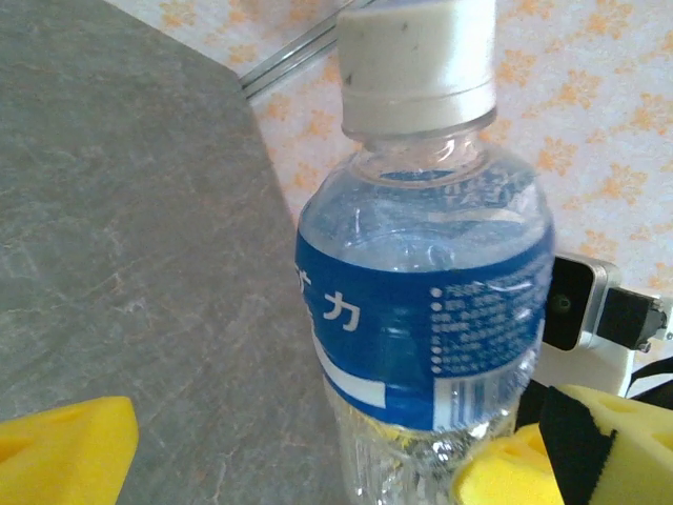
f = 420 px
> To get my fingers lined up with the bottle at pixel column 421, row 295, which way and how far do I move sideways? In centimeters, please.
Just about 1.6 cm to the right.
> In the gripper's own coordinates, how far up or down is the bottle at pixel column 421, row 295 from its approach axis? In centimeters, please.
Offset is 3.1 cm up.
